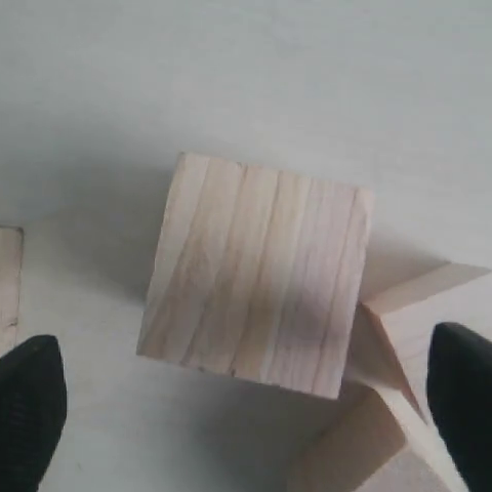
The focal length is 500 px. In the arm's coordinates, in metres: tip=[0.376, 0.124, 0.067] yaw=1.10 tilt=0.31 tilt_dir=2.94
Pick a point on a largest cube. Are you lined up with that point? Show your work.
Largest cube: at (255, 281)
Spot straight below the gripper: (248, 341)
Error right in the picture ≈ 0.002 m
Error up in the picture ≈ 0.017 m
Picture right, in the arm's axes = (cos(yaw), sin(yaw)) = (cos(1.10), sin(1.10)) = (0.454, 0.891)
Picture up, in the arm's axes = (-sin(yaw), cos(yaw)) = (-0.891, 0.454)
Move = error right × picture right + error up × picture up = 0.002 × (0.454, 0.891) + 0.017 × (-0.891, 0.454) = (-0.014, 0.010) m
Target = tip + move = (0.376, 0.124) + (-0.014, 0.010) = (0.362, 0.134) m
Length of the move = √((-0.014)² + 0.010²) = 0.017 m
Lined up (within 0.02 m)? 0.017 < 0.02, so yes
